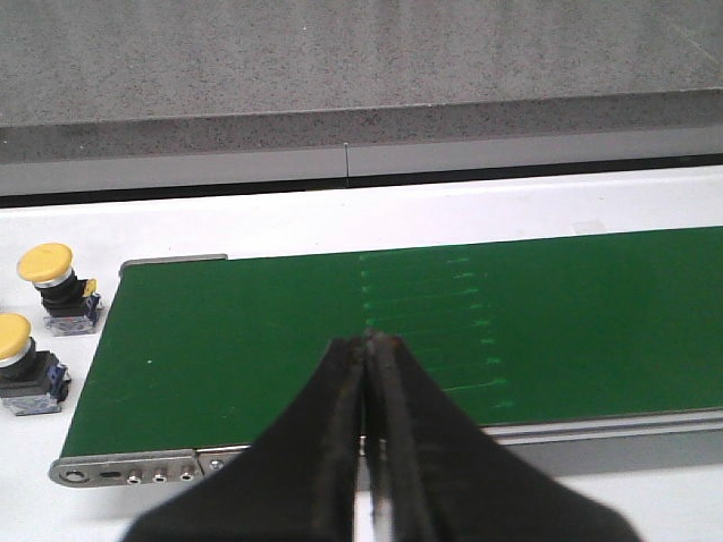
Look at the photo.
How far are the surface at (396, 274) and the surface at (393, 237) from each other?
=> Roughly 5.1 in.
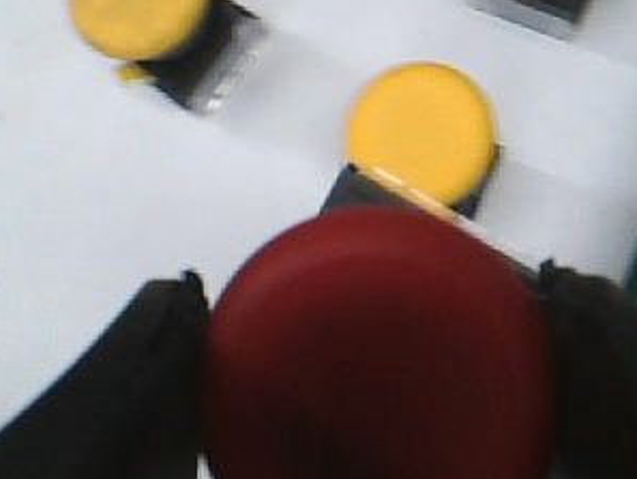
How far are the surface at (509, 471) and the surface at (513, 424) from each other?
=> Roughly 0.2 in.
